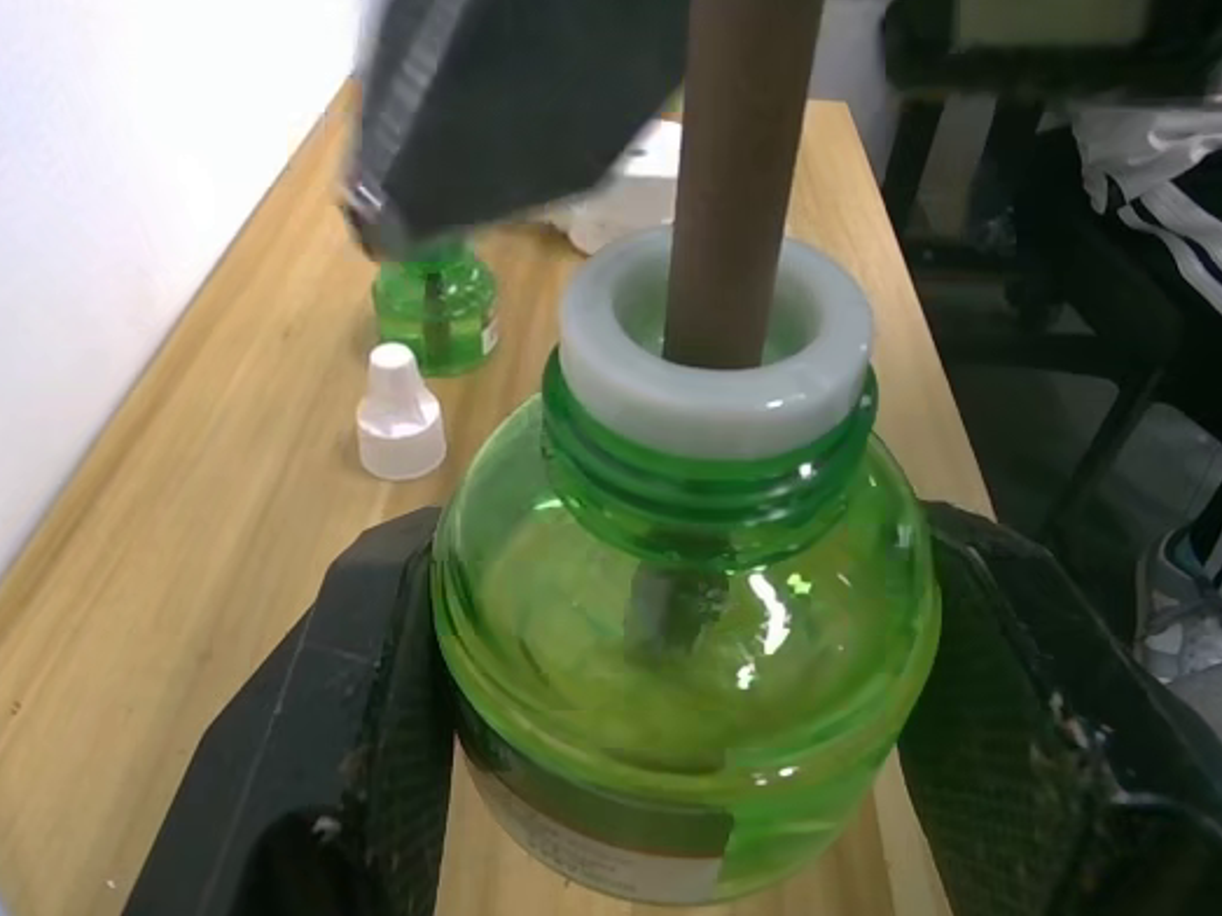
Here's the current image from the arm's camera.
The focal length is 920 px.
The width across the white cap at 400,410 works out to 3 centimeters.
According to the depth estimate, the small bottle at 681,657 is 7 centimeters from the camera.
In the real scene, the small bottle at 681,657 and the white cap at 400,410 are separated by 23 centimeters, point to point.
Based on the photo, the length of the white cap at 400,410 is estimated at 4 centimeters.
